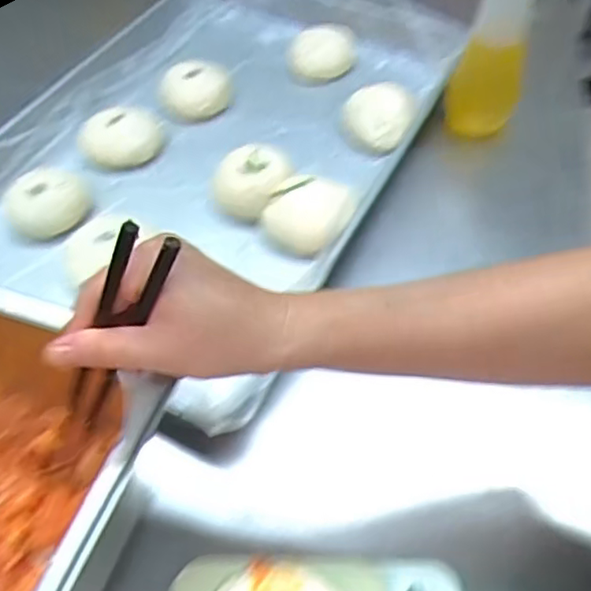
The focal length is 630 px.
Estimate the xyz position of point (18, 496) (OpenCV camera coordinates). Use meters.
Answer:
(-0.208, 0.150, 0.471)

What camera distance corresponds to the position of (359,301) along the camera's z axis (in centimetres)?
33.4

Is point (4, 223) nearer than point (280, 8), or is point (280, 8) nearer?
point (4, 223)

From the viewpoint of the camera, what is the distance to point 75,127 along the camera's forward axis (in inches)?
31.84

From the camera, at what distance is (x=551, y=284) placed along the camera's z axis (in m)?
0.333

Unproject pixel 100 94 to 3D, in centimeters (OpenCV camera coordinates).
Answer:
(-24.4, -25.1, 78.5)

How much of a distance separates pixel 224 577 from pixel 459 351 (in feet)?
0.702

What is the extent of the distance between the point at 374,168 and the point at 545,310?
0.426 m

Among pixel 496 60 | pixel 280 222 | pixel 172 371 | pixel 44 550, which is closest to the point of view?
pixel 172 371

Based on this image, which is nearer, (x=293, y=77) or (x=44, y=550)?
(x=44, y=550)

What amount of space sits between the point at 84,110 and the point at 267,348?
0.599 m

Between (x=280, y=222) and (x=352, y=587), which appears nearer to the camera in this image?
(x=352, y=587)

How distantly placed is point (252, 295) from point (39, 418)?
0.261 meters

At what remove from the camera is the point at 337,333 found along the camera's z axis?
328 mm

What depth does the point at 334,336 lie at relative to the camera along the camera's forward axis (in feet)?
1.079

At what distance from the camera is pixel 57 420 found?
19.45 inches

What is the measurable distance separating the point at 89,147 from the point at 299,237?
11.88 inches

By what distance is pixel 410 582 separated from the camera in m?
0.423

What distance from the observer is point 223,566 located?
0.416 meters

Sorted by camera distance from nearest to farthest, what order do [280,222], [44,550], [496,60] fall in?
[44,550], [280,222], [496,60]

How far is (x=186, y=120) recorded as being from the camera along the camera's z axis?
83.0 centimetres

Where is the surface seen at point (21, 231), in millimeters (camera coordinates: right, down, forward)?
(-291, -68, 667)

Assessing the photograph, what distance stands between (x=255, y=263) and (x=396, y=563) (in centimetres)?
33.4
